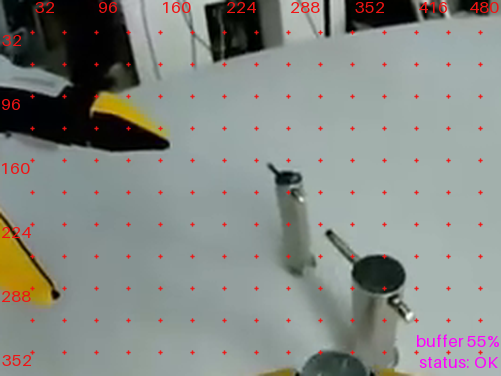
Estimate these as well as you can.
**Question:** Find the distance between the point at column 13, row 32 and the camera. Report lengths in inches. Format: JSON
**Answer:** {"result_in": 130.7}

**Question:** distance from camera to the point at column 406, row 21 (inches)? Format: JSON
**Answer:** {"result_in": 77.4}

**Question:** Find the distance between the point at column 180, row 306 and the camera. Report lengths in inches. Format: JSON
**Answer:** {"result_in": 8.4}

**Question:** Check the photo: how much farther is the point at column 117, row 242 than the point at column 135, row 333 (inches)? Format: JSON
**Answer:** {"result_in": 2.6}

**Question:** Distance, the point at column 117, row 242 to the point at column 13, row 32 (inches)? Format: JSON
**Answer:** {"result_in": 165.1}

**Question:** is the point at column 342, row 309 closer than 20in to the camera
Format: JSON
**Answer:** {"result": true}

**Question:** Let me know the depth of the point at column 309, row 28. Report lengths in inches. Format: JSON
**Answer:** {"result_in": 78.7}

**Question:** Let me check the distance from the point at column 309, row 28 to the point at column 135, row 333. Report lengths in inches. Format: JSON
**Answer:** {"result_in": 81.1}

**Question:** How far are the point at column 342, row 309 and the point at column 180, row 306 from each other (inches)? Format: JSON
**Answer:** {"result_in": 3.5}

